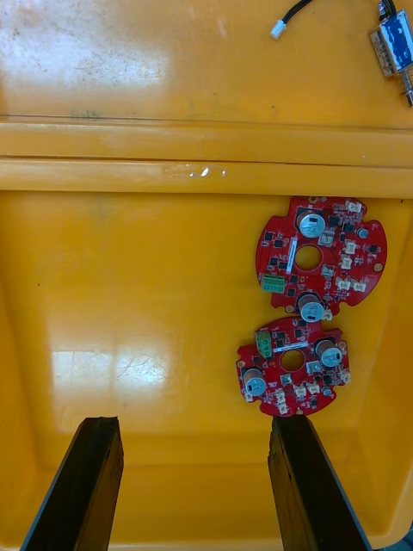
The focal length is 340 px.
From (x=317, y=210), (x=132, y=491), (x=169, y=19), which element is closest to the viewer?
(x=169, y=19)

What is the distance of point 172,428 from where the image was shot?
30.7 centimetres

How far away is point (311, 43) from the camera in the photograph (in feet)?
0.661

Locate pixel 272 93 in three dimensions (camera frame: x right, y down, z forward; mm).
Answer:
(46, -109, 211)

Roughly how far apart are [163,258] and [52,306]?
0.306 feet

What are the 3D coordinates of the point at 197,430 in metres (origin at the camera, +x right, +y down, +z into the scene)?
(-0.001, 0.150, 0.309)

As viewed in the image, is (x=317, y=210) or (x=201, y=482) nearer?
(x=317, y=210)

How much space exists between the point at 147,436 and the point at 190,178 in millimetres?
250

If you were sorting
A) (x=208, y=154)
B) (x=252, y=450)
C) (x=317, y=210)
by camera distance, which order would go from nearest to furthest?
1. (x=208, y=154)
2. (x=317, y=210)
3. (x=252, y=450)

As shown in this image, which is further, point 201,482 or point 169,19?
point 201,482

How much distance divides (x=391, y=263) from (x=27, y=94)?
0.905ft

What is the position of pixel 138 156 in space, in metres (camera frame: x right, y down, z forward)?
(-0.029, -0.053, 0.160)

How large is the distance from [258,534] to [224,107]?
0.325 m

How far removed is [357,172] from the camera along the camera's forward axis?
167mm

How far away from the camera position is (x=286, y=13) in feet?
0.639

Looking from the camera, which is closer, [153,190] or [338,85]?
[153,190]

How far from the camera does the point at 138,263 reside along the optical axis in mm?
248

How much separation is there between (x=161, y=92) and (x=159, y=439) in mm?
287

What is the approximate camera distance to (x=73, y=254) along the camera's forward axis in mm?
244

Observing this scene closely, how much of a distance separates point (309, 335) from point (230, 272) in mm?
82

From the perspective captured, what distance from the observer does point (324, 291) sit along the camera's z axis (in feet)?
0.824

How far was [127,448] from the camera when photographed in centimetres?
31.4

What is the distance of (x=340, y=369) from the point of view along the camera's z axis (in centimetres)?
27.5
